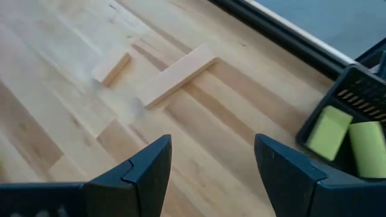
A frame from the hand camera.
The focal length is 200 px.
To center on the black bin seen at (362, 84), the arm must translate right.
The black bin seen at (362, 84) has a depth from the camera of 21.6 cm.
